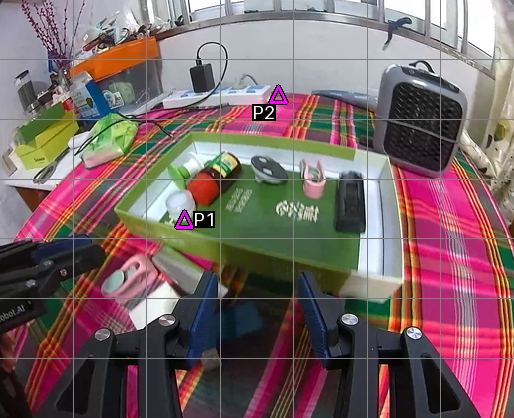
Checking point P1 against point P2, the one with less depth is point P1.
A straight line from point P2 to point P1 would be 39.4 cm long.
